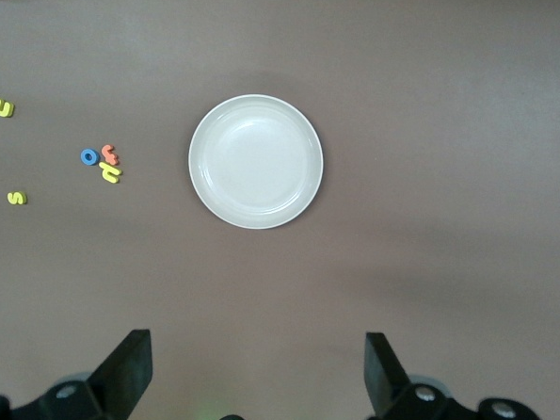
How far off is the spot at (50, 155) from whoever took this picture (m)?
Approximately 0.579 m.
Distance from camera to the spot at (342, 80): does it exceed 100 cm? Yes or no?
No.
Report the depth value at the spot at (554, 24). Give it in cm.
Roughly 49.4 cm from the viewpoint.
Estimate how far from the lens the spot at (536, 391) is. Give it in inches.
Roughly 24.2 in.
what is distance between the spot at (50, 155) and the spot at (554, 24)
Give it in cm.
I'd say 77.1 cm.
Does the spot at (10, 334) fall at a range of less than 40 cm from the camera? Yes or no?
No.
